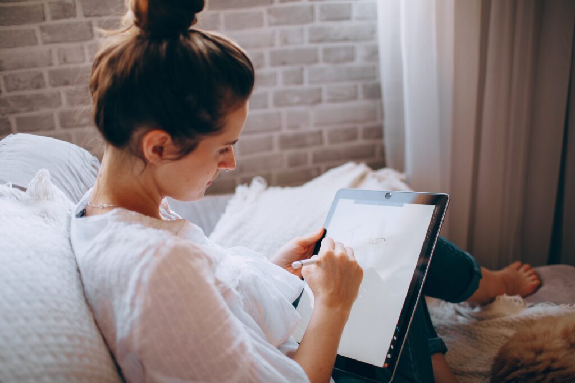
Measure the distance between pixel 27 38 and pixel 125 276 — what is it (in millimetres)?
1376

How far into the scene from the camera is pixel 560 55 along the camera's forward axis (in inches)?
47.5

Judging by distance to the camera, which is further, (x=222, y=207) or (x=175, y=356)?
(x=222, y=207)

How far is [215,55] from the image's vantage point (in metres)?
0.56

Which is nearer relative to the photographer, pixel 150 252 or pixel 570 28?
pixel 150 252

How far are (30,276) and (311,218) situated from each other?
79 cm

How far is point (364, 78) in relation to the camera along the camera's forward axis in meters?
1.70

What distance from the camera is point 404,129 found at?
162 centimetres

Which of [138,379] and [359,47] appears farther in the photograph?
[359,47]

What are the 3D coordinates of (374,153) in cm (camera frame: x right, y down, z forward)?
(39, -17, 179)

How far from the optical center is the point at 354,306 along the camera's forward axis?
2.47 feet

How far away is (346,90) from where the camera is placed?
5.54ft

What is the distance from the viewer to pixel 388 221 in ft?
2.66

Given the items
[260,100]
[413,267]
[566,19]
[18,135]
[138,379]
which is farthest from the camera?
[260,100]

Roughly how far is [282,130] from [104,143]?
112cm

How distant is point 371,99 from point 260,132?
49cm

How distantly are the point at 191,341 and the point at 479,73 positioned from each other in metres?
1.26

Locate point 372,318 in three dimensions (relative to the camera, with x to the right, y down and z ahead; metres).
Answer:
(0.15, 0.23, 0.72)

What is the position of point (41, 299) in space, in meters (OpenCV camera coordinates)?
(-0.30, 0.13, 0.49)

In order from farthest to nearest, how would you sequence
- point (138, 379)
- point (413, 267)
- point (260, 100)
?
point (260, 100) > point (413, 267) > point (138, 379)

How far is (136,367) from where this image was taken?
521mm

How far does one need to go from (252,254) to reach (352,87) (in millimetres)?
1114

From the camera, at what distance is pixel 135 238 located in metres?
0.51
